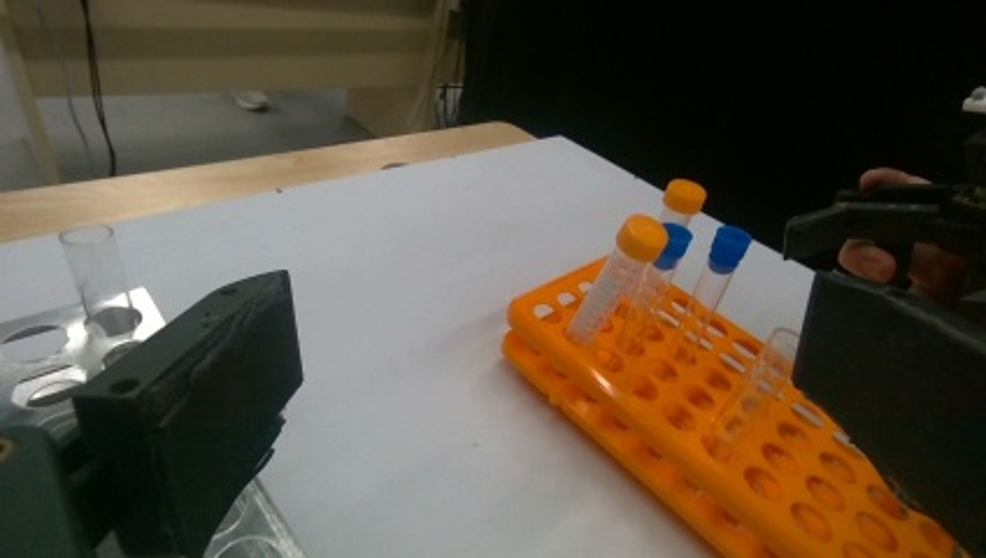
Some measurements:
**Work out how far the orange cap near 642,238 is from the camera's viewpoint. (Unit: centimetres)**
About 22.0 cm from the camera.

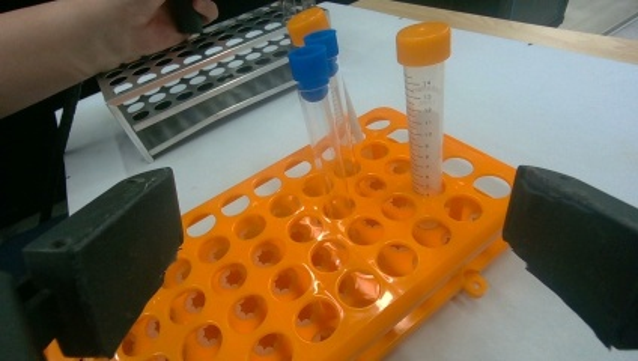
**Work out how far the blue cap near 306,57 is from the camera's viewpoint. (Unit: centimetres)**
About 12.9 cm from the camera.

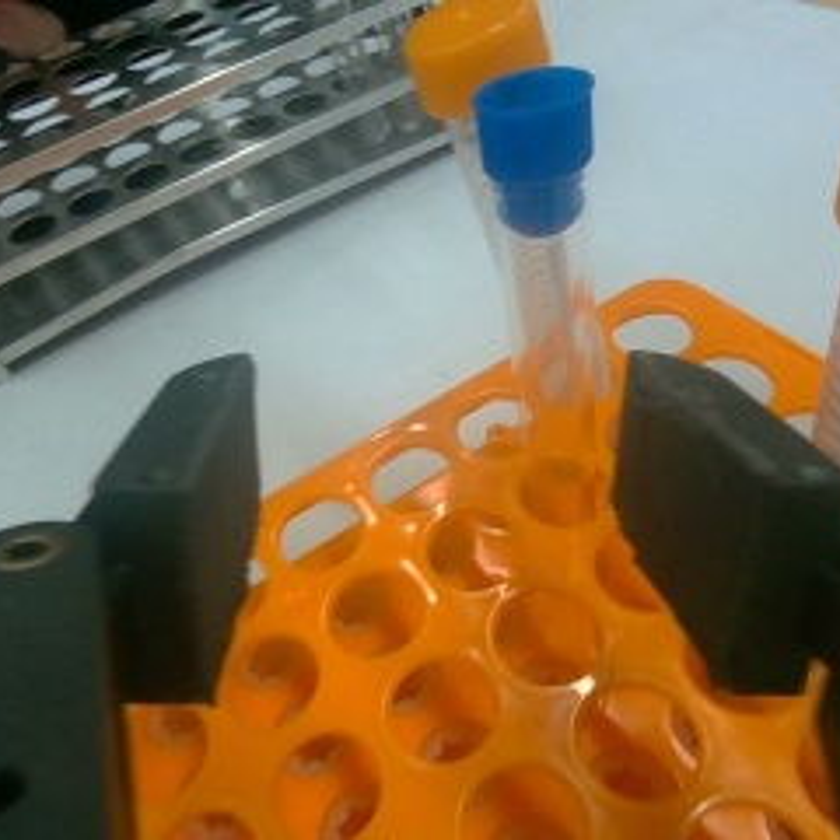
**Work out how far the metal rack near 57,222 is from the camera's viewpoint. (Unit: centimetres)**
About 27.9 cm from the camera.

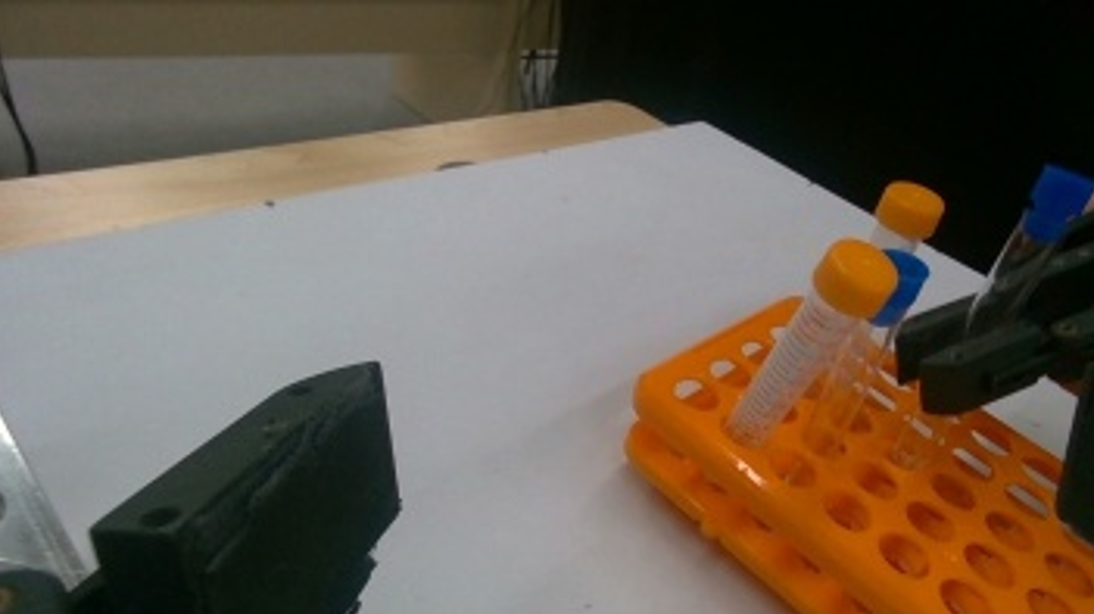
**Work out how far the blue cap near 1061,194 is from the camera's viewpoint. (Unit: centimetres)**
About 20.3 cm from the camera.

